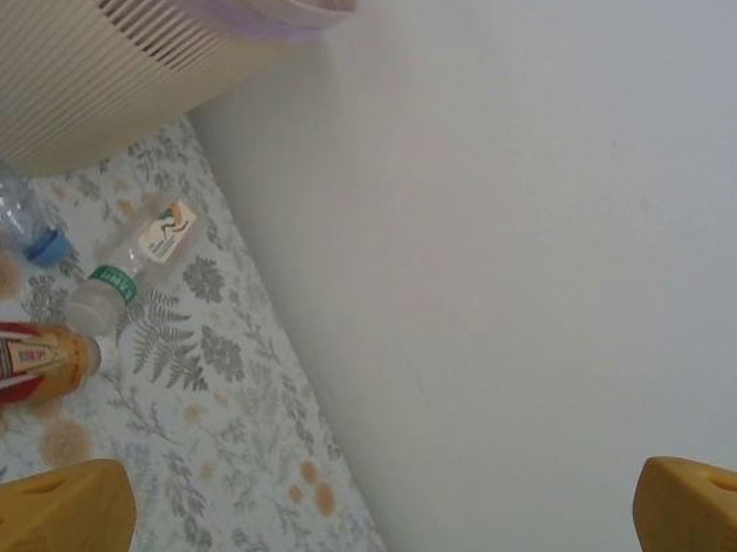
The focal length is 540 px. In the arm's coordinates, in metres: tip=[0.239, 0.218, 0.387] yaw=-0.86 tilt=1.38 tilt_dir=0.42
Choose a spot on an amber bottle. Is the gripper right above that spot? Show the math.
Amber bottle: pixel (10, 359)
Spot straight below the gripper: left of the image
Gap right in the image ≈ 0.022 m
Gap up in the image ≈ 0.171 m
Image right, in the arm's axes = (cos(yaw), sin(yaw)) = (cos(-0.86), sin(-0.86)) = (0.652, -0.758)
Image up, in the arm's axes = (-sin(yaw), cos(yaw)) = (0.758, 0.652)
Move = gap right × image right + gap up × image up = 0.022 × (0.652, -0.758) + 0.171 × (0.758, 0.652) = (0.144, 0.095) m
New position = tip + move = (0.239, 0.218) + (0.144, 0.095) = (0.383, 0.313) m
Distance to move = √(0.144² + 0.095²) = 0.173 m
Lined up (within 0.02 m)? 0.173 ≥ 0.02, so no
